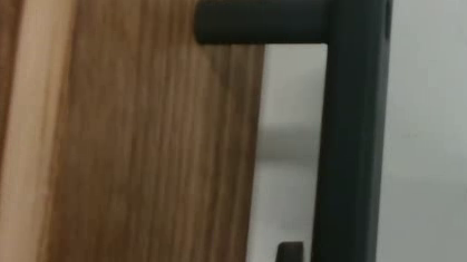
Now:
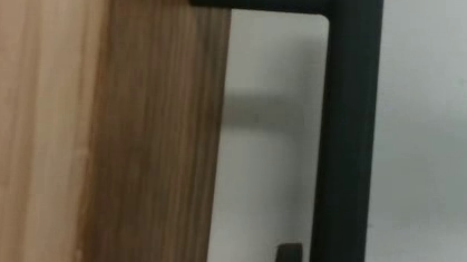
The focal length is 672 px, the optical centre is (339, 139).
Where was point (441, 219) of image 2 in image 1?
out of view
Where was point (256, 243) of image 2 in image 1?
out of view
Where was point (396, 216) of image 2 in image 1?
out of view
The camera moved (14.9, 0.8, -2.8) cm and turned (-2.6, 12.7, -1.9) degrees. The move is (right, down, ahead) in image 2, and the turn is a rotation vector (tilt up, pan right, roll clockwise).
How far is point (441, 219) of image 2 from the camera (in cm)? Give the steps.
In image 1: out of view, so can't triangulate
Estimated depth ≈ 24.6 cm
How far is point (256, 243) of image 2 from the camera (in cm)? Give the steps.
In image 1: out of view, so can't triangulate
Estimated depth ≈ 25.0 cm
